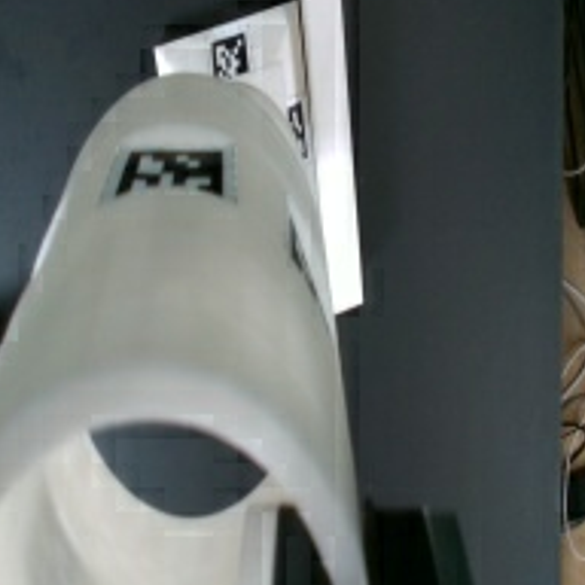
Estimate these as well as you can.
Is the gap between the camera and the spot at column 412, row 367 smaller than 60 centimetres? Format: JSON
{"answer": true}

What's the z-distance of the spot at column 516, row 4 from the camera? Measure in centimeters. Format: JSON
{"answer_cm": 30.7}

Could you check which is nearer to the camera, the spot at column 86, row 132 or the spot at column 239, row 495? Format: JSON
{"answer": "spot at column 86, row 132"}

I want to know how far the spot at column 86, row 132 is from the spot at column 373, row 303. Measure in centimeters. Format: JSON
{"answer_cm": 19.2}

